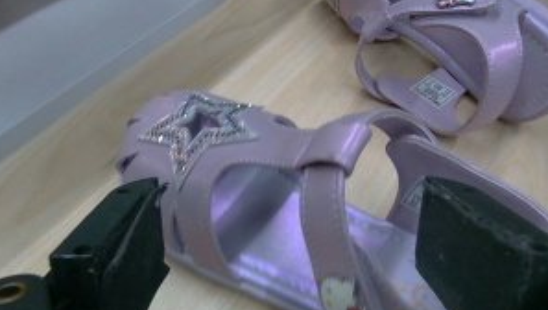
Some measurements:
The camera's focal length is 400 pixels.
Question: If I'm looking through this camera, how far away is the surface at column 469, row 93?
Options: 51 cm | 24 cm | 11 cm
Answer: 24 cm

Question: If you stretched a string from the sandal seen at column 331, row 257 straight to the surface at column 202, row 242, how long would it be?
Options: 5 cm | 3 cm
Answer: 5 cm

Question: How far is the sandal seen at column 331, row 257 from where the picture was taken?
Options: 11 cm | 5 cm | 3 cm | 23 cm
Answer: 11 cm

